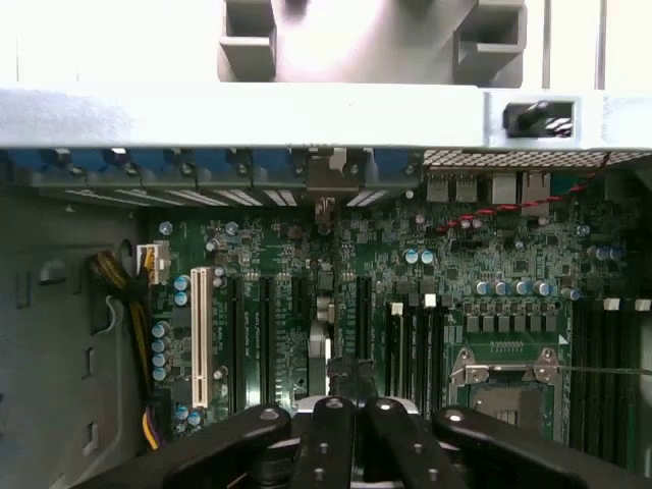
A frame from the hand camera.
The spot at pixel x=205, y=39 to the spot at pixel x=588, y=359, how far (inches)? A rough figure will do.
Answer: 13
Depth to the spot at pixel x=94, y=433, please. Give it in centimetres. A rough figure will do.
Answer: 21
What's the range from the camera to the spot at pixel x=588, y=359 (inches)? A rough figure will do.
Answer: 10
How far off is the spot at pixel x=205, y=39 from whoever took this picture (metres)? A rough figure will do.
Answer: 0.27
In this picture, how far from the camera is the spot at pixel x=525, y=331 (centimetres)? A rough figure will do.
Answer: 26
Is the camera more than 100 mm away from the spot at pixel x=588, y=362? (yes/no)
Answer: Yes.
